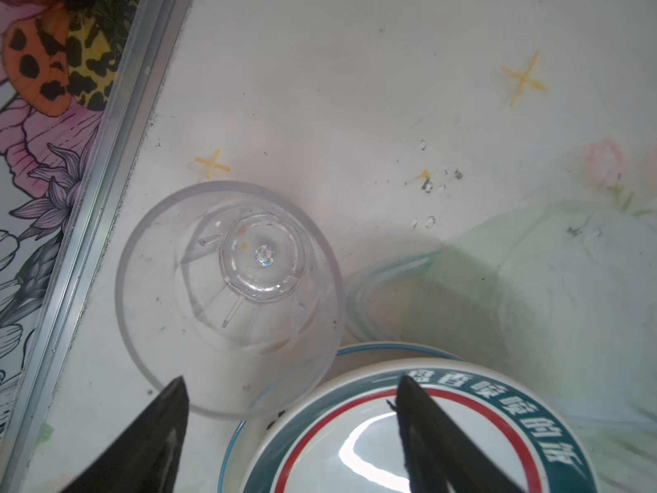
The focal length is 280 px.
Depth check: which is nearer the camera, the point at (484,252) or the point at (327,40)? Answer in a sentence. The point at (327,40) is nearer the lens.
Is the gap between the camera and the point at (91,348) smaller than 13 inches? Yes.
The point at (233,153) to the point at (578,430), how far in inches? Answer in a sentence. It's about 11.7 inches.
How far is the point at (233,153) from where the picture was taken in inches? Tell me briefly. 6.8 inches or so.
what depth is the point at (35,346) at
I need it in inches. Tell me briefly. 8.9 inches or so.
